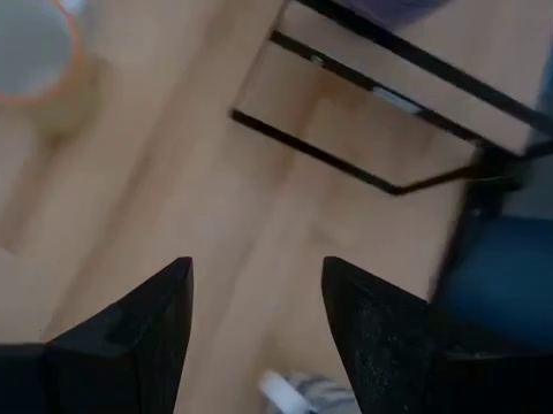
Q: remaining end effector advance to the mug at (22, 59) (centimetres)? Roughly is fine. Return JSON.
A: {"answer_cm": 18}
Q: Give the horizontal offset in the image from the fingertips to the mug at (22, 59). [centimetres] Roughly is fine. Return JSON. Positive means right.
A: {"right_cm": -16}
